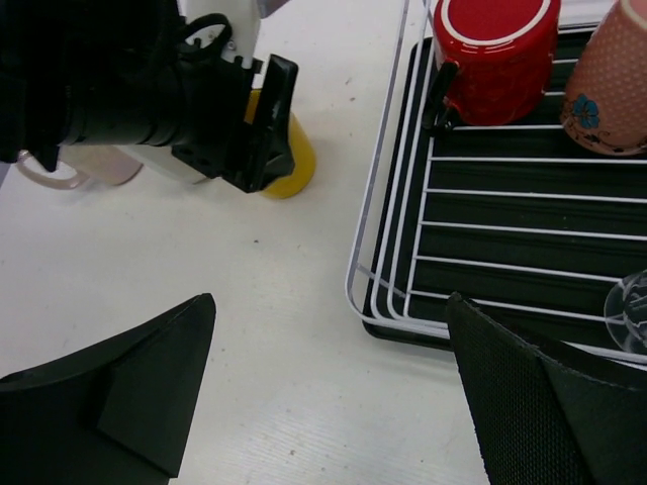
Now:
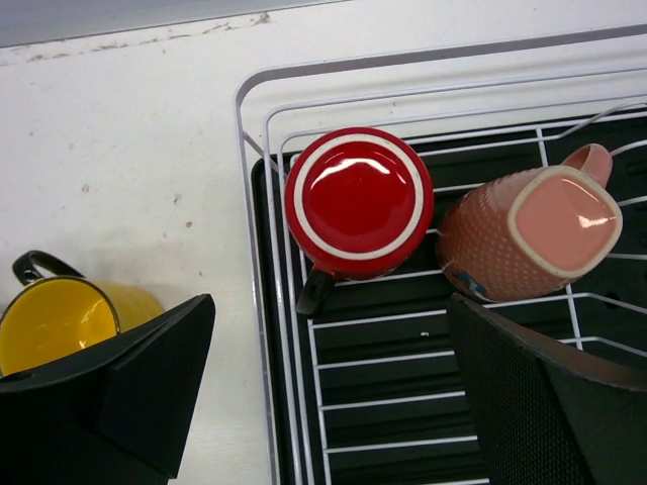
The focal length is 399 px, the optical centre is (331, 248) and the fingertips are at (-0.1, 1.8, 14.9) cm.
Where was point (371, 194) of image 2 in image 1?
out of view
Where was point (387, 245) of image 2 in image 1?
[514, 32]
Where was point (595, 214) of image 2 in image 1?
out of view
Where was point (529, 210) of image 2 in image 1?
out of view
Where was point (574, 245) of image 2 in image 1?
out of view
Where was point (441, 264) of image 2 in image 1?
[562, 117]
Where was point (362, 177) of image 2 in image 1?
out of view
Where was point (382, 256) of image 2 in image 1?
[506, 41]
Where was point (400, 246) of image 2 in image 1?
[526, 32]
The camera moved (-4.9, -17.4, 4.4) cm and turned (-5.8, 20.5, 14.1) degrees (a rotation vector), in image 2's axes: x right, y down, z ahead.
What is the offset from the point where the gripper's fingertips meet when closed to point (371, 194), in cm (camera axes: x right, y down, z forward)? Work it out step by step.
Same point in image 1: out of view, so can't triangulate
Estimated depth ≈ 21.6 cm
Right of the camera = (x − centre x) × depth / focal length = (371 − 331) × 21.6 / 399 = 2.2 cm
Down from the camera = (y − centre y) × depth / focal length = (194 − 248) × 21.6 / 399 = -2.9 cm
Offset = (right, down, depth) − fingertips = (2.2, -2.9, 21.6) − (-0.1, 1.8, 14.9) = (2.3, -4.7, 6.7) cm
If I closed now, would that point be between the fingertips? no
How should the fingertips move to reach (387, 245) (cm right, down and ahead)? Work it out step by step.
Same point in image 1: (514, 32)
Lens distortion: small
Without the rotation = (514, 32) rotated by (5.8, -20.5, -14.1) degrees = (307, -27)
Parallax in y = -27 − 245 = -272 px
Pixels from centre = -27 − 248 = -275 px
Depth = (focal length × move down − pixels from centre × move ahead) / parallax = (399 × (-17.4) − (-275) × 4.4) / (-272) = (-6942.6 − (-1210)) / (-272) = -5732.6 / (-272) = 21.1 cm
Right of the camera = (x − centre x) × depth / focal length = (387 − 331) × 21.1 / 399 = 3.0 cm
Down from the camera = (y − centre y) × depth / focal length = (245 − 248) × 21.1 / 399 = -0.2 cm
Offset = (right, down, depth) − fingertips = (3.0, -0.2, 21.1) − (-0.1, 1.8, 14.9) = (3.1, -2.0, 6.2) cm
If I closed now, would that point be between the fingertips? no
